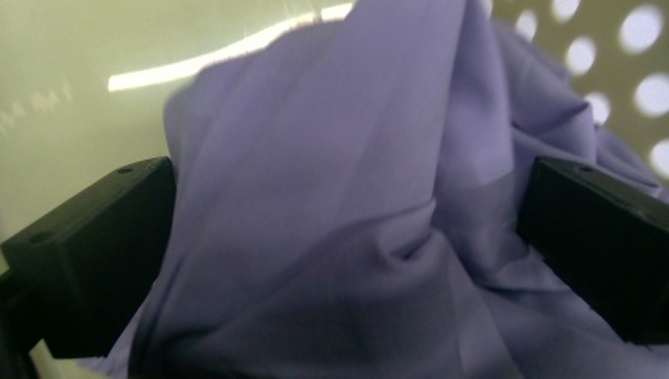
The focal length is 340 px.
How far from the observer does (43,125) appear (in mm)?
129

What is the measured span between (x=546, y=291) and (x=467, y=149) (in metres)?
0.04

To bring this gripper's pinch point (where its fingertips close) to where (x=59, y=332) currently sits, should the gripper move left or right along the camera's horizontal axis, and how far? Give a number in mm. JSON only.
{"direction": "left", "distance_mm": 51}

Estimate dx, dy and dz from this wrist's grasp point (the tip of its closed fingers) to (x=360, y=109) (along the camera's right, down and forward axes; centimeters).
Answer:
(0.2, -1.5, -2.2)

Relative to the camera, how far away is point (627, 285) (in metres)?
0.06

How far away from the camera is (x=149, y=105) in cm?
13.2

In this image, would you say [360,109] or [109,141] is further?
[109,141]

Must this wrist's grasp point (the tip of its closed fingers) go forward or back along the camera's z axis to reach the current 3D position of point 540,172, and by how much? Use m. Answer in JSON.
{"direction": "back", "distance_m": 0.024}

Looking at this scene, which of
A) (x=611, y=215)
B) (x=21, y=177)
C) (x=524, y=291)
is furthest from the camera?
(x=21, y=177)

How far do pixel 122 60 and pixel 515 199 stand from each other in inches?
5.77

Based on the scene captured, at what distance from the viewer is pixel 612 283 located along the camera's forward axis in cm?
6.6

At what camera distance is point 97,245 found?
0.198 ft

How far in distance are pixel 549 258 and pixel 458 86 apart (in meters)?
0.05

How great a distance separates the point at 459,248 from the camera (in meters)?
0.09

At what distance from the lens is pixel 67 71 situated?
129mm

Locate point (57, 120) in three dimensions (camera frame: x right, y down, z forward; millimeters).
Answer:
(-106, -26, 129)

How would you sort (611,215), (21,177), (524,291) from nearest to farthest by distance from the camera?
(611,215)
(524,291)
(21,177)

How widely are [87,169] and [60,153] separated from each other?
0.01 meters

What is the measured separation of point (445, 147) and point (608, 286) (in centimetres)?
4.7

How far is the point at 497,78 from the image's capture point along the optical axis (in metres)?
0.10

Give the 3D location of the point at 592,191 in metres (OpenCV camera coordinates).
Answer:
(0.053, 0.000, 0.070)

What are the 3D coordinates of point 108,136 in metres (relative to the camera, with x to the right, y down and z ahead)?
(-0.087, -0.021, 0.131)

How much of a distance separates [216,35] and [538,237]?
131 millimetres

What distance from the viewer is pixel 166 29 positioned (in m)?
0.13

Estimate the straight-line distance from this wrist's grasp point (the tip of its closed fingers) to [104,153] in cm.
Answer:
9.7

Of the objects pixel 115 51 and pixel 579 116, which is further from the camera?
pixel 115 51

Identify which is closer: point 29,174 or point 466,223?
point 466,223
